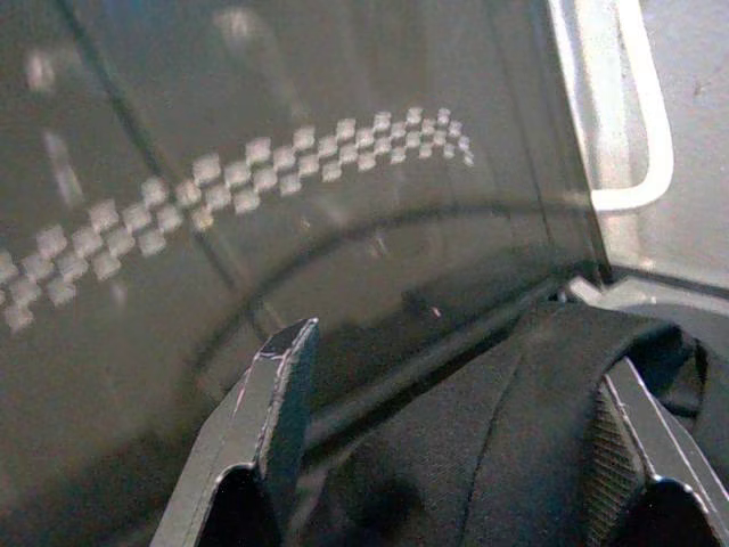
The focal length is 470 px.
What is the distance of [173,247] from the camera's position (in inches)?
8.73

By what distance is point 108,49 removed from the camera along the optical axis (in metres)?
0.191

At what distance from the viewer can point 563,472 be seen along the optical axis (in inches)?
3.18

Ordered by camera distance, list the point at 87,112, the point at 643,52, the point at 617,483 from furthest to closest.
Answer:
the point at 643,52
the point at 87,112
the point at 617,483

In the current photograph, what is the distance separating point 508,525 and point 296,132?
0.200 metres

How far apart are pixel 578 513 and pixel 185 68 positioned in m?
0.215

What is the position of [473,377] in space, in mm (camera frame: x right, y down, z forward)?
(23, 23, 102)

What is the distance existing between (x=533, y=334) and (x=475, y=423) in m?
0.027

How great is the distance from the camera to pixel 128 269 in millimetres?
214

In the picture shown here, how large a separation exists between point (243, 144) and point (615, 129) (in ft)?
1.425

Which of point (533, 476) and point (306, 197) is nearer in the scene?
point (533, 476)

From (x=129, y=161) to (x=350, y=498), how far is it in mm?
172

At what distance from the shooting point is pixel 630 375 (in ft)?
0.272

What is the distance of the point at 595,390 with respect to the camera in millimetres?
83

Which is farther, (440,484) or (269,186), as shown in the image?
(269,186)

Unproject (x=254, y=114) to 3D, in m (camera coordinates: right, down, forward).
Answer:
(-0.054, -0.075, 0.221)

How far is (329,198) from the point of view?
253 millimetres

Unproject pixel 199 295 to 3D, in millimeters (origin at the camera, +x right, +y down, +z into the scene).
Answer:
(-85, 12, 234)

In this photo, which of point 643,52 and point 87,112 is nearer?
point 87,112

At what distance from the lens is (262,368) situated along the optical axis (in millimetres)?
85

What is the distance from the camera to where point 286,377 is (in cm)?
8.4

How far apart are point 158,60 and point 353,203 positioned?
11.6 cm

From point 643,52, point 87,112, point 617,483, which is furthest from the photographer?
point 643,52
